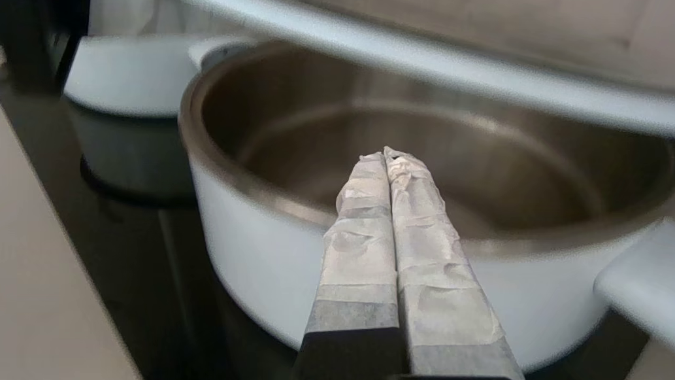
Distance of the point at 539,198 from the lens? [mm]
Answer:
339
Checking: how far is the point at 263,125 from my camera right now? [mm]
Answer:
366
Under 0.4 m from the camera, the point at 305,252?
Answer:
yes
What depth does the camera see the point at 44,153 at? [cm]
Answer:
43.4
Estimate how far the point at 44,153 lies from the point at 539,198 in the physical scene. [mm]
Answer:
474
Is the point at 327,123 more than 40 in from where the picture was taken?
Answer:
no
